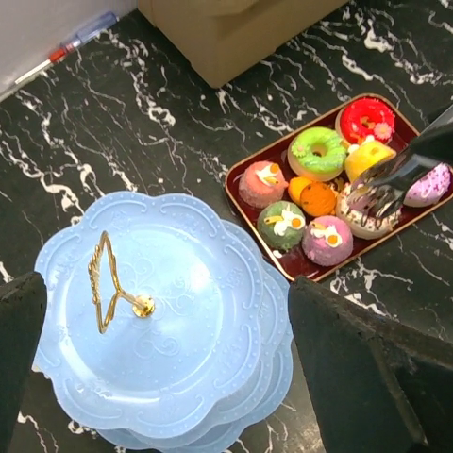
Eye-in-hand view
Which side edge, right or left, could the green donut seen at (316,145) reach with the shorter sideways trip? Right
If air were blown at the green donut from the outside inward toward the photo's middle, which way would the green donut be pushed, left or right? Left
